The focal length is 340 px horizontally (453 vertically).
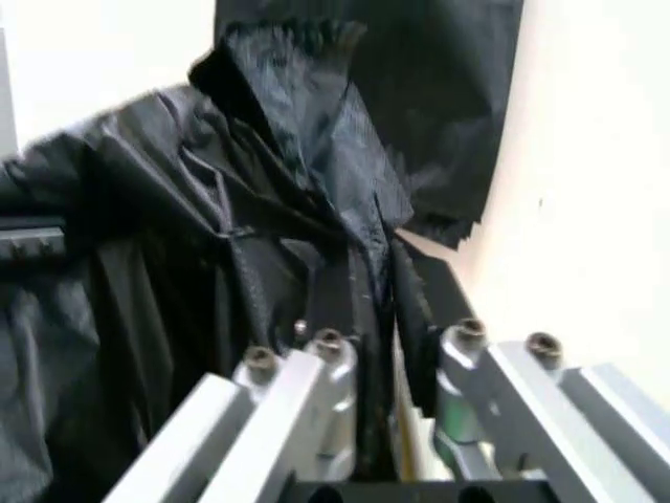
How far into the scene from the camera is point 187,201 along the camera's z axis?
0.150 meters

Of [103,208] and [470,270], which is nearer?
[103,208]

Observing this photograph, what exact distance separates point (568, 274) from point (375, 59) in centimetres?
24.8

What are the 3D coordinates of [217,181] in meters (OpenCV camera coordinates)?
(-0.050, -0.023, 0.149)

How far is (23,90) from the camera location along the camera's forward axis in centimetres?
53.2

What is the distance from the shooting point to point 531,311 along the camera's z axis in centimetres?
35.1

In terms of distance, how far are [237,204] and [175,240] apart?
0.037 m

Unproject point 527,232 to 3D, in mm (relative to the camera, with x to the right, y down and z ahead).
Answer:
(199, -16, 340)

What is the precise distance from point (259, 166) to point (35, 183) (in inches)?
4.16

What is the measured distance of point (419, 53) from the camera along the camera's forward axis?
308mm

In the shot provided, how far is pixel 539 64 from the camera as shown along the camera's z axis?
1.014 feet

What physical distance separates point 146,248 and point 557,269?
360mm

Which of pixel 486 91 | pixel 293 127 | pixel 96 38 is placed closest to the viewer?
pixel 293 127

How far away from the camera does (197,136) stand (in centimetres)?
15.5

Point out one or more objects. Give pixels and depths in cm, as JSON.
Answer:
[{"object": "bag", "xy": [209, 220], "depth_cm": 14.7}]

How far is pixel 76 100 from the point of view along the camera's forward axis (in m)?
0.500

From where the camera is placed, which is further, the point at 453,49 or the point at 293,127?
the point at 453,49

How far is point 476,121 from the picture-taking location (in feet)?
0.996
